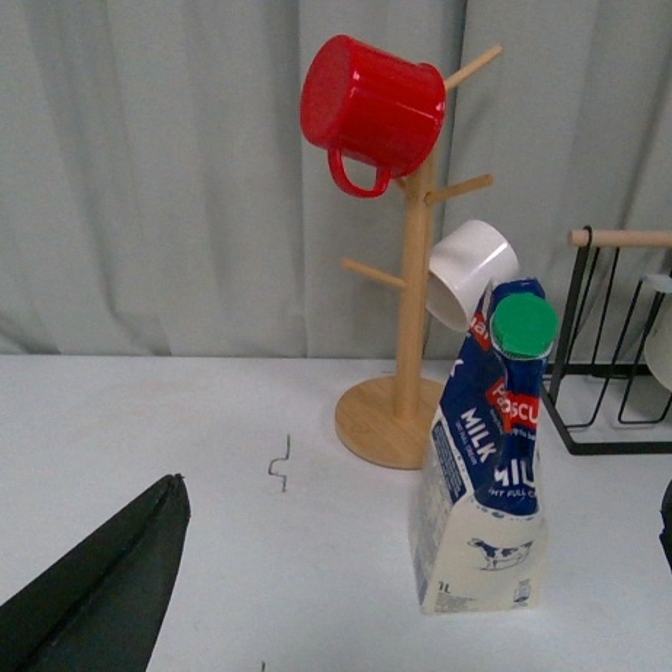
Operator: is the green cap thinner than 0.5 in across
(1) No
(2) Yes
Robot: 1
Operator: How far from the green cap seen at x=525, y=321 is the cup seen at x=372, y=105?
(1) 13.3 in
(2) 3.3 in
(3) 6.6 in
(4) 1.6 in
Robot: 3
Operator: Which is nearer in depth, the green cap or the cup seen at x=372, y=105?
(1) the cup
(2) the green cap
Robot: 2
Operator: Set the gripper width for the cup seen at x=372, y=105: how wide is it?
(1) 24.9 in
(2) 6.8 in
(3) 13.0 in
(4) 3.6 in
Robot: 4
